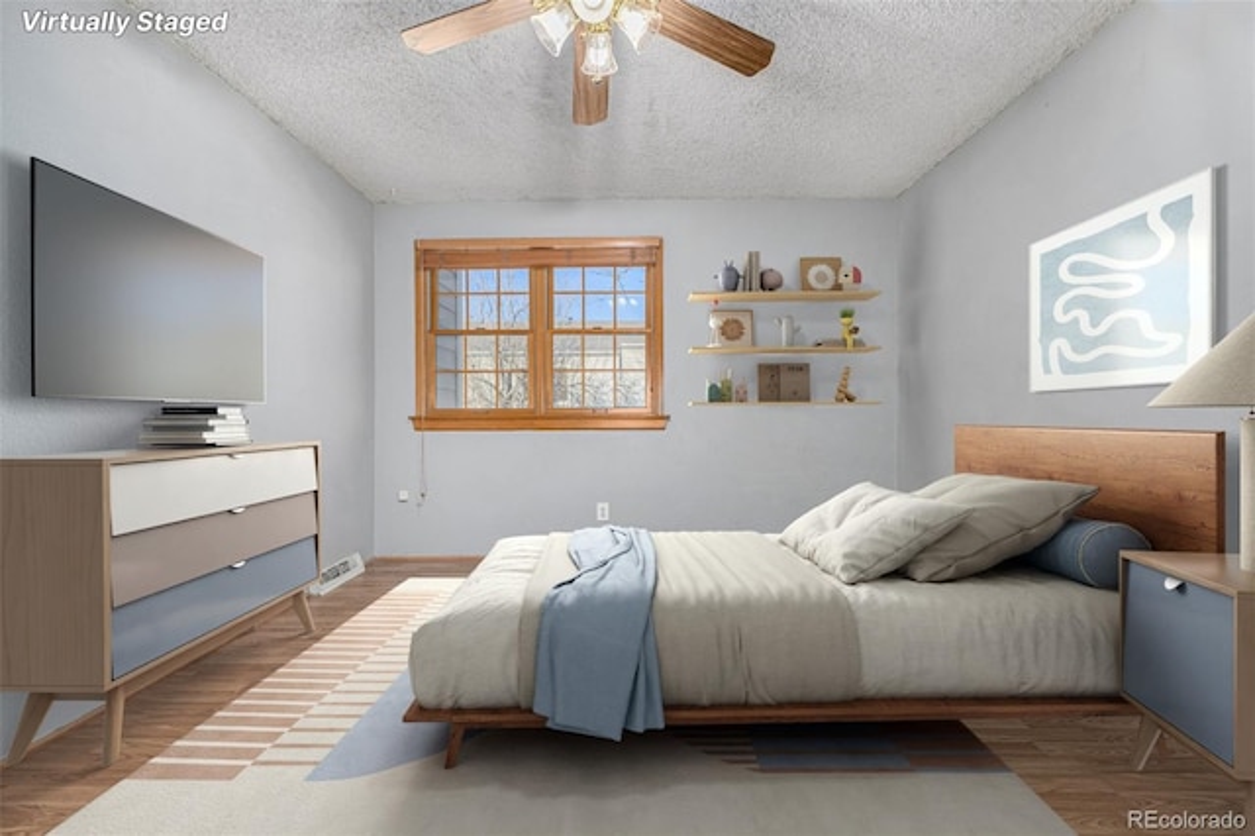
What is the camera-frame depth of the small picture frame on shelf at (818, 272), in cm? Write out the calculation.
Edges: (799, 272), (842, 272)
True size across the line of sight ≈ 29.7 cm
Apparent size = 842 − 799 = 43 px
Focal length ≈ 660 px
Depth = focal length × true size / apparent size = 660 × 29.7 / 43 = 455.9 cm
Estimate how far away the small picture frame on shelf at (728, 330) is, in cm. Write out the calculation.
Edges: (709, 325), (753, 325)
True size across the line of sight ≈ 30.5 cm
Apparent size = 753 − 709 = 44 px
Depth = focal length × true size / apparent size = 660 × 30.5 / 44 = 457.5 cm
